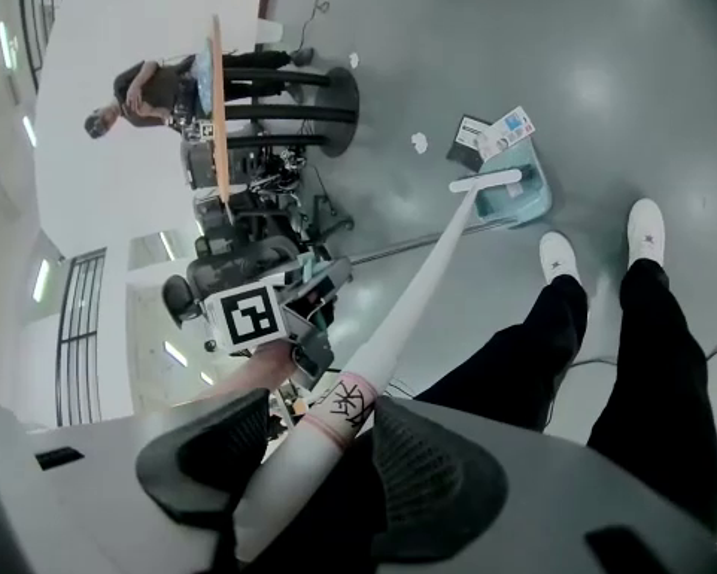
The point at x=346, y=184 lies at roughly 140.8 centimeters from the camera.
The direct distance between the point at x=346, y=184 and the point at x=342, y=131 works out to 34.2 centimeters.
The range from the camera to the point at x=441, y=106 is 73.3 centimeters.
The real-world distance between the point at x=441, y=106 and the point at x=169, y=328 is approximately 537.2 centimeters.
The point at x=166, y=304 appears at a camera distance of 86.4 centimeters.
Measured point to point, the point at x=166, y=304 and the point at x=456, y=172 are 143.1 centimeters apart.
